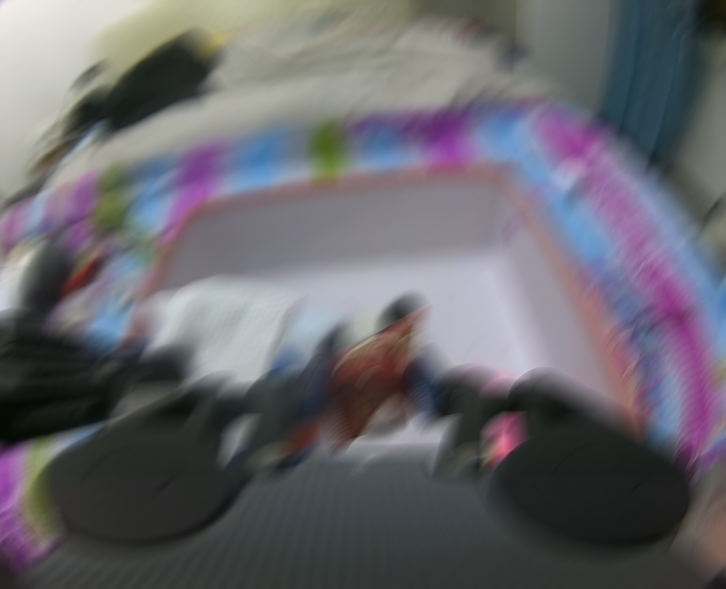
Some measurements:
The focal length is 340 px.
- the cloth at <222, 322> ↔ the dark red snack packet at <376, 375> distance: 104 millimetres.
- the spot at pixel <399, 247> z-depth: 375 millimetres.
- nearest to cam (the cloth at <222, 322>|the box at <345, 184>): The cloth.
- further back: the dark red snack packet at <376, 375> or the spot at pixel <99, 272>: The spot at pixel <99, 272>.
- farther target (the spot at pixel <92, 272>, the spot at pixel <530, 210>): The spot at pixel <92, 272>.
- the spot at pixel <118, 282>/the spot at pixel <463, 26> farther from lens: The spot at pixel <463, 26>.
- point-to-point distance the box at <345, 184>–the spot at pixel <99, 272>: 467 millimetres.
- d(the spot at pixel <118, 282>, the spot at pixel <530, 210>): 536 millimetres.
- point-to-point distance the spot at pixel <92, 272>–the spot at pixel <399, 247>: 508 millimetres.
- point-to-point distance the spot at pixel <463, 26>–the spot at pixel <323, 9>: 780 millimetres.
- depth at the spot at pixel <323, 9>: 1296 millimetres.
